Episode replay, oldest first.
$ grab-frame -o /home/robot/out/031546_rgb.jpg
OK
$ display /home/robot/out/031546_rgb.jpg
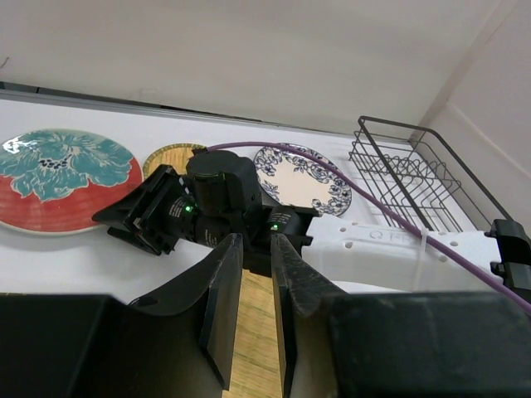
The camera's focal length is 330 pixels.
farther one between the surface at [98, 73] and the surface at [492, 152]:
surface at [492, 152]
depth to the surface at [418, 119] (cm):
97.3
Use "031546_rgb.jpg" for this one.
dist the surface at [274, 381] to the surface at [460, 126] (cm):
84.9
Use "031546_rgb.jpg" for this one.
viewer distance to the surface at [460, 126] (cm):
89.8
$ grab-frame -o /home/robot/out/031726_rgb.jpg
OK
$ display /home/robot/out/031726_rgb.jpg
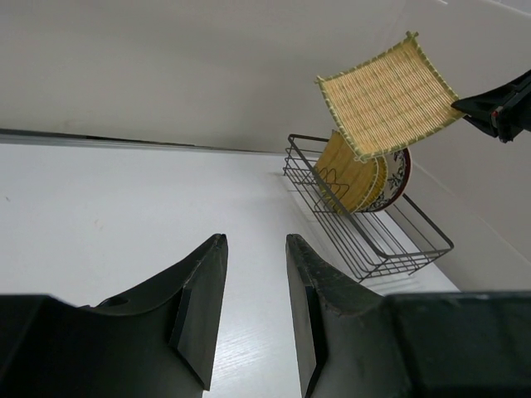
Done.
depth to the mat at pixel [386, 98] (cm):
59.3
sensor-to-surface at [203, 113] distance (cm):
79.0
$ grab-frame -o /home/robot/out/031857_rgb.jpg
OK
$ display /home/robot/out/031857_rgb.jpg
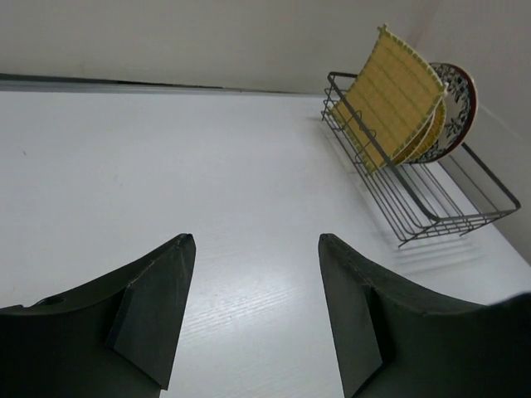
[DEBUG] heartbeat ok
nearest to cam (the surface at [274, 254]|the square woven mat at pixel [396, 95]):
surface at [274, 254]
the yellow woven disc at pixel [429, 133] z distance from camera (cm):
64.0
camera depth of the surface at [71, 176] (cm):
46.9
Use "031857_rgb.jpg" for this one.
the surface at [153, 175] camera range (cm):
51.6
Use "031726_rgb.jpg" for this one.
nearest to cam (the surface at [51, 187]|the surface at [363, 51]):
surface at [51, 187]
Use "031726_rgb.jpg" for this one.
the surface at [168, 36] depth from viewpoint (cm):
63.4
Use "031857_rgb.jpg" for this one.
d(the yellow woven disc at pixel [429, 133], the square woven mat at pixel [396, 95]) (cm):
10.4
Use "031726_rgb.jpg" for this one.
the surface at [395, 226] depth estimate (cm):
90.0
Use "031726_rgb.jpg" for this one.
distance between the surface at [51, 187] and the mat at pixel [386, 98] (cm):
61.1
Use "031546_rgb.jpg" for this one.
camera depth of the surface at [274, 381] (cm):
39.5
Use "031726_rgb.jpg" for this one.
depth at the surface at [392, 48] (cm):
61.1
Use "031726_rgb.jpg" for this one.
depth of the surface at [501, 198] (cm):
74.2
